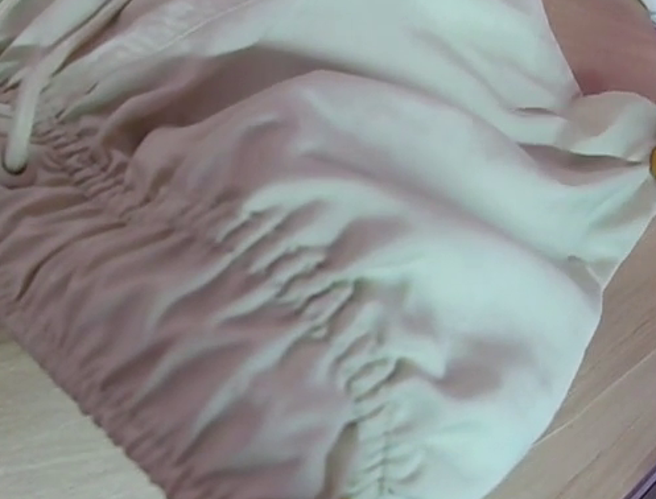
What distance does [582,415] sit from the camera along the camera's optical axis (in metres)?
0.339

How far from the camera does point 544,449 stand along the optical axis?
1.030ft

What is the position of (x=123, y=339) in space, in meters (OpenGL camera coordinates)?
(-0.034, -0.015, -0.089)

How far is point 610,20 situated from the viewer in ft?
1.478

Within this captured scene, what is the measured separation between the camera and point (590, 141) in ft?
1.036

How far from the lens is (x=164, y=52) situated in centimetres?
19.6

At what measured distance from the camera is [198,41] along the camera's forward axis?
0.669 ft

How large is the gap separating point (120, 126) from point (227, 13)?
0.070 meters

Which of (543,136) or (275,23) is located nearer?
(275,23)

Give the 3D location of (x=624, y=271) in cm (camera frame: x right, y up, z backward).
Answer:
(23.4, -1.7, -38.7)

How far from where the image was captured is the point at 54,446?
178mm

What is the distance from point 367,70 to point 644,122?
0.218 metres

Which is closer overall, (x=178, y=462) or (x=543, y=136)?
(x=178, y=462)

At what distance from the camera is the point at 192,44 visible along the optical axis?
0.203 meters

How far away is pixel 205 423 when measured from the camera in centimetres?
8.0

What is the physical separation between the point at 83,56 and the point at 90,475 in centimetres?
15.7

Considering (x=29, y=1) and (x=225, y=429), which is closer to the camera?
(x=225, y=429)

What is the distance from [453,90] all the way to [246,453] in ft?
0.815

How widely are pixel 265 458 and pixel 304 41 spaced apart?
0.201 meters

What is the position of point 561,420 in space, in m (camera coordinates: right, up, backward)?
(0.154, -0.110, -0.325)

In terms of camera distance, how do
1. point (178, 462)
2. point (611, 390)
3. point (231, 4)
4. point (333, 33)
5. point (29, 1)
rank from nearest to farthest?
point (178, 462) < point (29, 1) < point (231, 4) < point (333, 33) < point (611, 390)

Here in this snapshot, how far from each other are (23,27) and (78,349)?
0.157 metres

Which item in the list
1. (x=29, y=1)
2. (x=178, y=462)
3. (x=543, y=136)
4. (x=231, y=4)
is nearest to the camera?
(x=178, y=462)
